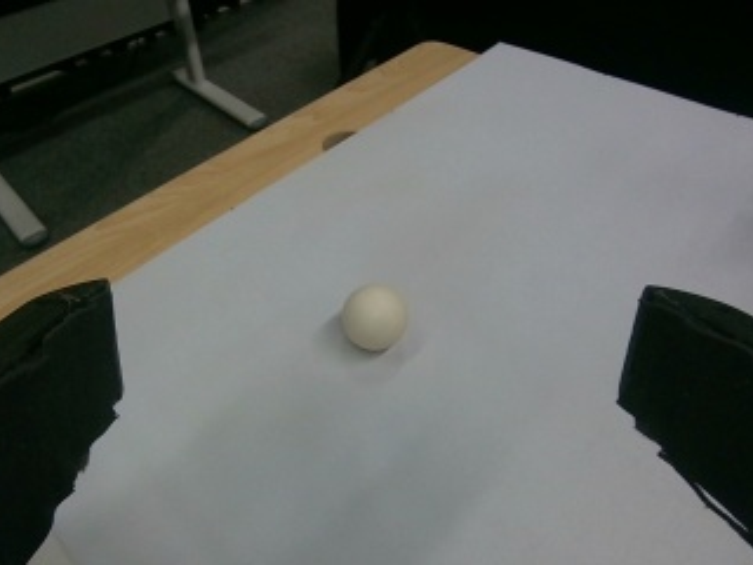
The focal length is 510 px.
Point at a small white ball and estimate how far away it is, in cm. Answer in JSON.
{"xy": [375, 311], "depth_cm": 29.9}
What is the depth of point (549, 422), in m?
0.284
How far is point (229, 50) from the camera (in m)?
2.094
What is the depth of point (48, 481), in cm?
6.8
